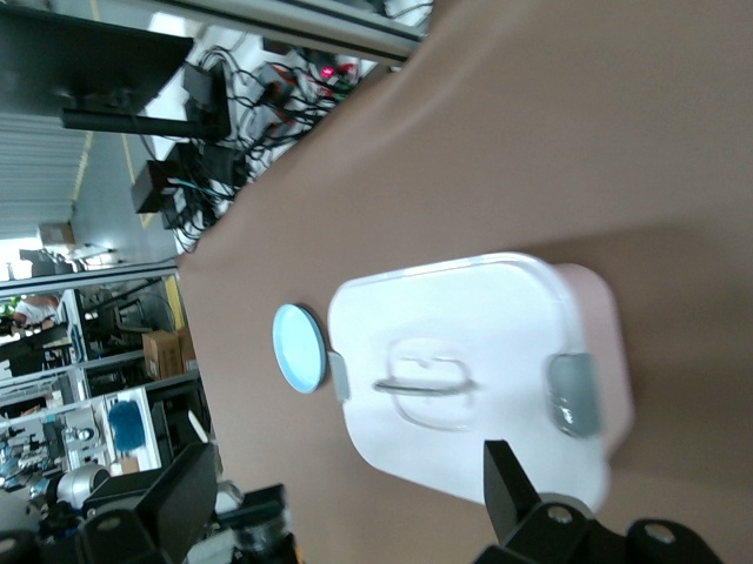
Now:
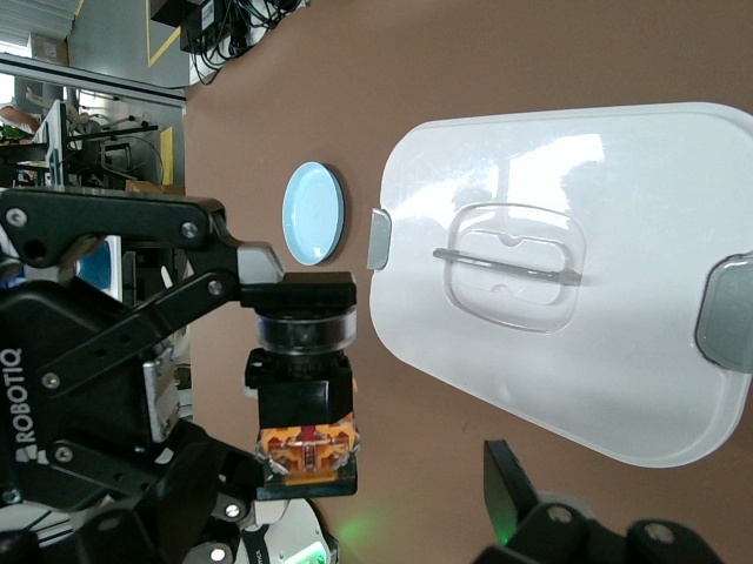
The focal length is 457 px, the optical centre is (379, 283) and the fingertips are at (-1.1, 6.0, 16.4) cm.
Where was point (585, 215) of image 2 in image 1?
[463, 339]
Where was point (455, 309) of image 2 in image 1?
[405, 422]
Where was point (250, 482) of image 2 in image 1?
out of view
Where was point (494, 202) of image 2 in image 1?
[409, 336]
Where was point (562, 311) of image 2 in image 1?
[472, 412]
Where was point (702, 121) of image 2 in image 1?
[503, 268]
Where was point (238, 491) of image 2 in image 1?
out of view
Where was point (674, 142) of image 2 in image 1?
[494, 283]
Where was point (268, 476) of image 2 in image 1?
out of view
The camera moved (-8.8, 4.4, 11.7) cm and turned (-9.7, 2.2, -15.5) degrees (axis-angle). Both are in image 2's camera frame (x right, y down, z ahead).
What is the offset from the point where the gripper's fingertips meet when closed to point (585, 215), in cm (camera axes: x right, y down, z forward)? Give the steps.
Same point in image 1: (463, 339)
Lens distortion: small
Without the rotation = (463, 339) rotated by (9.7, -2.2, 15.5) degrees = (437, 280)
Shift in x = 437 - 585 = -148 px
Pixels from centre = 437 - 379 = 58 px
Depth = (focal length × move right - pixels from centre × move ahead) / shift = (457 × (-8.8) - 58 × 11.7) / (-148) = (-4021.6 - 678.6) / (-148) = -4700.2 / (-148) = 31.8 cm
Right of the camera ≈ 14.5 cm
Down from the camera ≈ -4.8 cm
From the fingertips = (right, down, depth) - fingertips = (14.5, -4.8, 31.8) - (-1.1, 6.0, 16.4) = (15.6, -10.8, 15.4) cm
If I closed now, would that point be between the fingertips? no
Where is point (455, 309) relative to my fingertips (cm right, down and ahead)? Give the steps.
Same point in image 1: (405, 422)
Lens distortion: small
Without the rotation = (405, 422) rotated by (9.7, -2.2, 15.5) degrees = (360, 341)
Shift in x = 360 - 455 = -95 px
Pixels from centre = 360 - 379 = -19 px
Depth = (focal length × move right - pixels from centre × move ahead) / shift = (457 × (-8.8) - (-19) × 11.7) / (-95) = (-4021.6 - (-222.3)) / (-95) = -3799.3 / (-95) = 40.0 cm
Right of the camera = (x - centre x) × depth / focal length = (455 - 379) × 40.0 / 457 = 6.7 cm
Down from the camera = (y - centre y) × depth / focal length = (309 - 283) × 40.0 / 457 = 2.3 cm
From the fingertips = (right, down, depth) - fingertips = (6.7, 2.3, 40.0) - (-1.1, 6.0, 16.4) = (7.8, -3.7, 23.6) cm
If I closed now, would that point be between the fingertips? no
